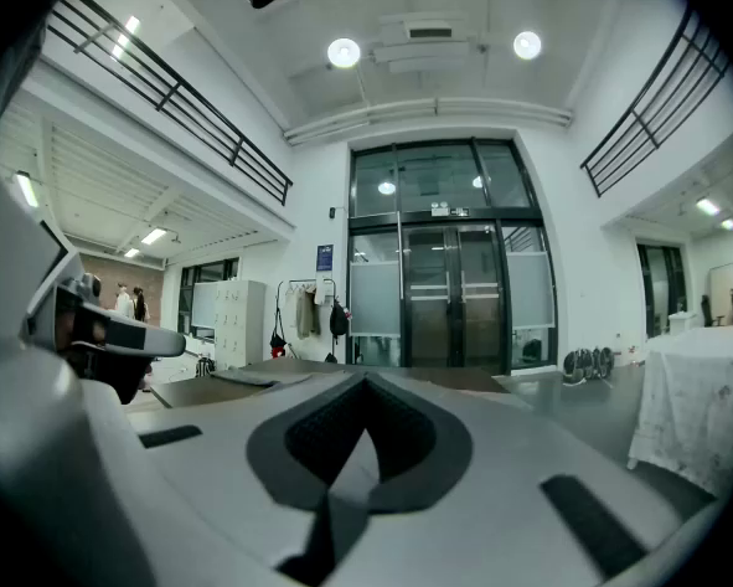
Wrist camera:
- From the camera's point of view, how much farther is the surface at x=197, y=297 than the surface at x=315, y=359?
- 5.1 ft
